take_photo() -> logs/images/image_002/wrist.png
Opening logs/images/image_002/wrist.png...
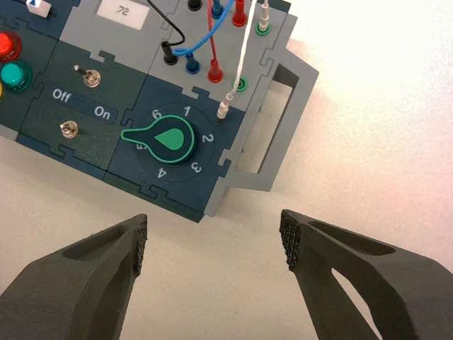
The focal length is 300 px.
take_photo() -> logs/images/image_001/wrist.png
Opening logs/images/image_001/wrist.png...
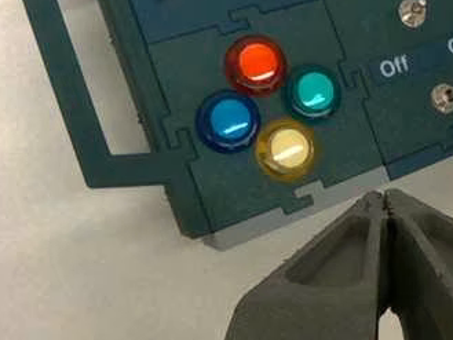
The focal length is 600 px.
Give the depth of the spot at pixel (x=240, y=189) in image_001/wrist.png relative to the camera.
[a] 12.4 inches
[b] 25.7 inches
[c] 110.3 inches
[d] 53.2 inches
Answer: a
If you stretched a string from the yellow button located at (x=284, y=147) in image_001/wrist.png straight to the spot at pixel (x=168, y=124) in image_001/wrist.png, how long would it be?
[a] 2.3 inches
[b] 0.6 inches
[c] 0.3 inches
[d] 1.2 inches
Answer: a
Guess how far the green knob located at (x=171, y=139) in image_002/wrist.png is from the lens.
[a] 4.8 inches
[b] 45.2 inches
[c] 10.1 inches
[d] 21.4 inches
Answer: c
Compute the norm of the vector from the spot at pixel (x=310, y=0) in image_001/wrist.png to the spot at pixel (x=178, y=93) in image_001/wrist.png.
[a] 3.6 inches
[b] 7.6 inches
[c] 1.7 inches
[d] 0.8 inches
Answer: a
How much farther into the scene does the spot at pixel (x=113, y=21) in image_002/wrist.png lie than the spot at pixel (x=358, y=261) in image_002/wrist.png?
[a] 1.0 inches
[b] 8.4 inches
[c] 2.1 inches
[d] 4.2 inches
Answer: b
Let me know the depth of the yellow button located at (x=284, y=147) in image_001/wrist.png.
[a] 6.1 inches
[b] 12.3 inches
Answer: b
